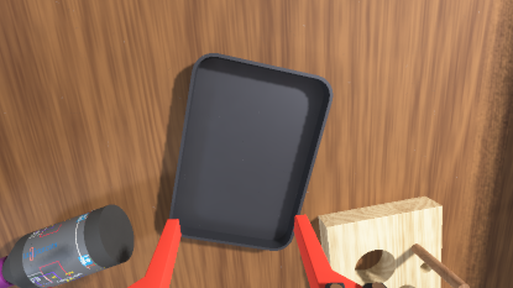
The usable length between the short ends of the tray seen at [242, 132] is 18.1 centimetres.
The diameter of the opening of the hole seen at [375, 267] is 4.6 centimetres.
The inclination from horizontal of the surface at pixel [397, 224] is 0°.
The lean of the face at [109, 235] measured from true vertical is 0°.
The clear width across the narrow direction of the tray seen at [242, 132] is 12.7 centimetres.
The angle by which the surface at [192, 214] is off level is 0°.
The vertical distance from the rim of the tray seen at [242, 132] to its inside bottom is 1.6 centimetres.
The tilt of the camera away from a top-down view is 14°.
